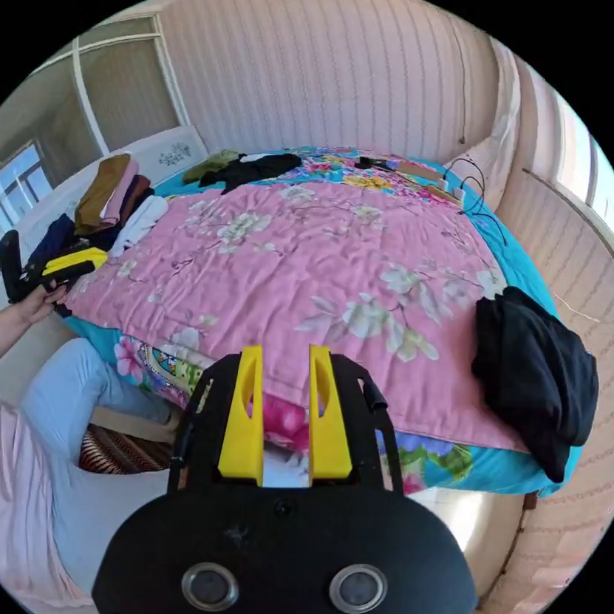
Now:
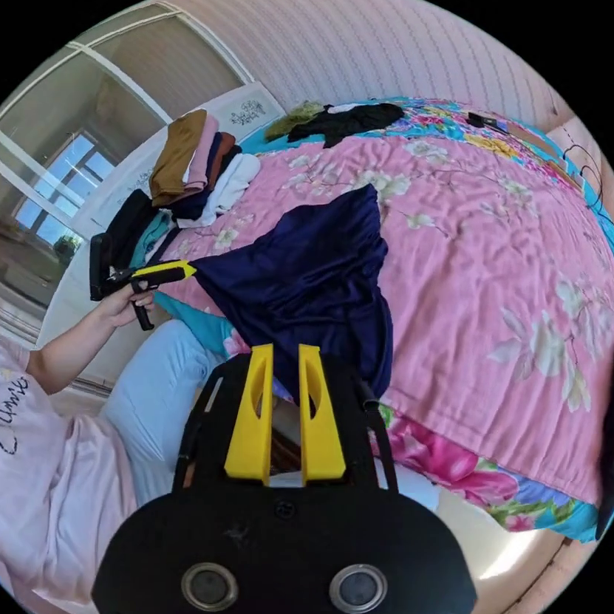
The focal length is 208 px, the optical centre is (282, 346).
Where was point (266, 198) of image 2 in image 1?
[164, 235]
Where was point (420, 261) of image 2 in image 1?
[253, 274]
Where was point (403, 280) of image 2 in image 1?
[237, 289]
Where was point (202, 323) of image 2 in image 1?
[102, 339]
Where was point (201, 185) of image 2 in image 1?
[114, 221]
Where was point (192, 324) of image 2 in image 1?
[94, 340]
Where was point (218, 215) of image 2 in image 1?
[125, 248]
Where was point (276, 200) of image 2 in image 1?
[171, 237]
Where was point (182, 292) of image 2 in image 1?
[88, 312]
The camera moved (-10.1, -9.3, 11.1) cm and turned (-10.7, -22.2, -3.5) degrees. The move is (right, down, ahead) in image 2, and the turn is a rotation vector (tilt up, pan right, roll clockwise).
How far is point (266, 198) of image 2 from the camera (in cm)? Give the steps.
In image 1: (164, 235)
Lens distortion: too large to triangulate
Depth ≈ 54.7 cm
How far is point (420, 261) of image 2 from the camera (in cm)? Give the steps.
In image 1: (253, 274)
Lens distortion: too large to triangulate
Depth ≈ 25.6 cm
